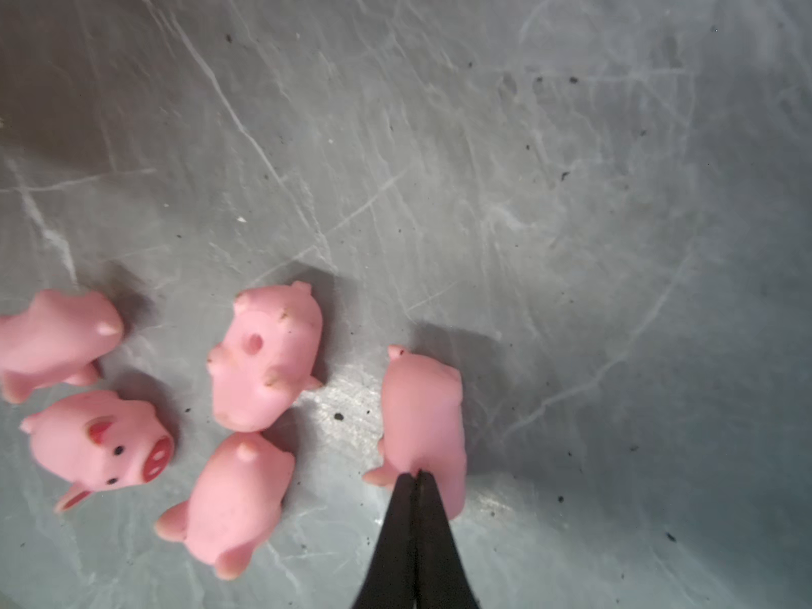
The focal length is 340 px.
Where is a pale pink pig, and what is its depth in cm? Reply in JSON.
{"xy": [102, 442], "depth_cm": 12.2}
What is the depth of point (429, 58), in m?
0.124
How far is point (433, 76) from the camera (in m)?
0.124
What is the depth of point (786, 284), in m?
0.105
